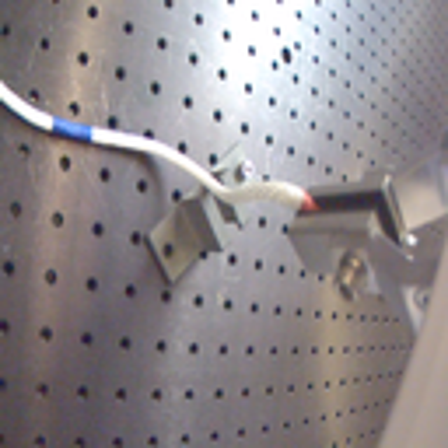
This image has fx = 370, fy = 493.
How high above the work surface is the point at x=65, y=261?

Roughly 0 mm.

